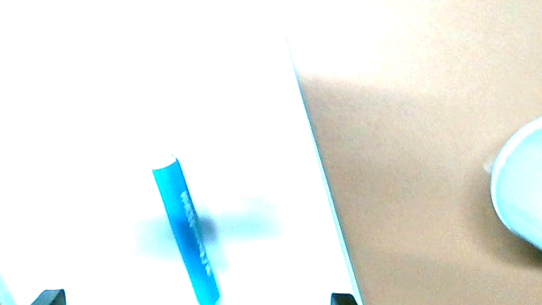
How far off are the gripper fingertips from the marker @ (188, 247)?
I'd put it at 10.5 cm.

